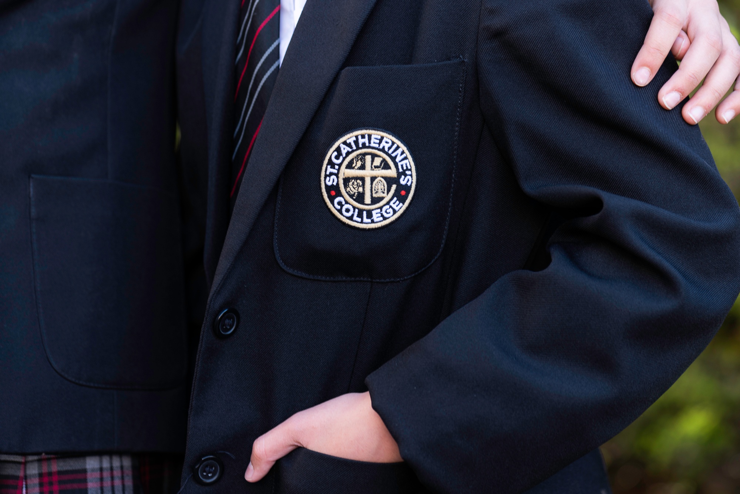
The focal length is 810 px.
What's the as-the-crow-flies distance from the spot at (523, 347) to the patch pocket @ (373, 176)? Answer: Somewhere around 15.3 centimeters.
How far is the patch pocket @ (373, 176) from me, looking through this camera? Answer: I'd say 55.9 centimeters.
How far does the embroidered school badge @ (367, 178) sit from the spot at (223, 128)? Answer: Somewhere around 15.1 centimeters.
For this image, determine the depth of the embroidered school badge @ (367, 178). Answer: Somewhere near 56.0 centimeters.
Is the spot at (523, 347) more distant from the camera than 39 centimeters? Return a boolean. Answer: true
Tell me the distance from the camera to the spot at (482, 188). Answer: Approximately 58.6 centimeters.
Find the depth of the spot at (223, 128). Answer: The spot at (223, 128) sits about 64.5 centimeters away.
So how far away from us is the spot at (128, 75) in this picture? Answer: About 68.2 centimeters.
